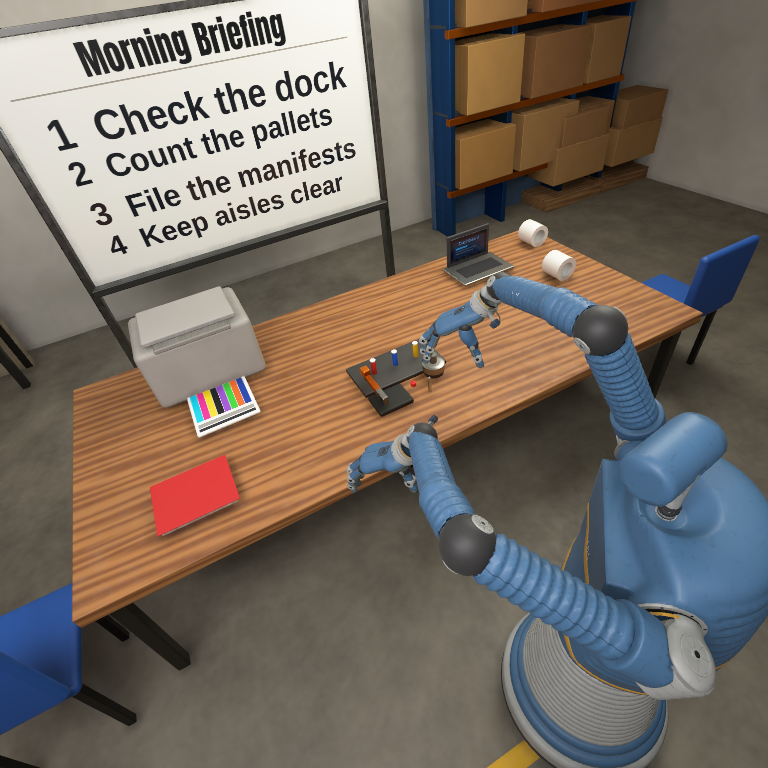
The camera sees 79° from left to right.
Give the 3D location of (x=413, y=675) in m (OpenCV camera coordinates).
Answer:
(0.127, 1.254, 2.000)

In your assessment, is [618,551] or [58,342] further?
[58,342]

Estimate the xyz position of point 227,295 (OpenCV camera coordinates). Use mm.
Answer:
(-816, -462, 2425)

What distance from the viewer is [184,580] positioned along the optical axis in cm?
243.5

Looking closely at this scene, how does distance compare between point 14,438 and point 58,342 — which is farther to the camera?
point 58,342

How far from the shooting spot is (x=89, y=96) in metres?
2.61

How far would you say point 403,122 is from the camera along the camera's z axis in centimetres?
466.8

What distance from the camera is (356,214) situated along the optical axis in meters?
3.68

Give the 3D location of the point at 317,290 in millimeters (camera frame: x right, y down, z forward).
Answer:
(-644, -906, 4504)

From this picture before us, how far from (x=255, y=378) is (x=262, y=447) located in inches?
19.58

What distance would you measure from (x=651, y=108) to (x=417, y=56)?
2704mm

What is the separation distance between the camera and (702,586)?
881 mm

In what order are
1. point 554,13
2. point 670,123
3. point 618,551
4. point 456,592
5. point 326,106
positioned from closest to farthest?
point 618,551, point 456,592, point 326,106, point 554,13, point 670,123

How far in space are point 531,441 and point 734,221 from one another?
3.69m

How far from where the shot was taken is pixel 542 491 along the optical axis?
2598 millimetres

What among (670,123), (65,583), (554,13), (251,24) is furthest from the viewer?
(670,123)

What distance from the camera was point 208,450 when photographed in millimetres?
2091

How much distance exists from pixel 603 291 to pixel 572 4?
3.12 m

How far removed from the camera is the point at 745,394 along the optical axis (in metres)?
2.96

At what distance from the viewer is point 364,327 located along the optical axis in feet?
8.76

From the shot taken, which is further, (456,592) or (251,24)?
(251,24)

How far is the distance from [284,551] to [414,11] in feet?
15.12

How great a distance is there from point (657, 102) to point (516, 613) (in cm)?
559.5
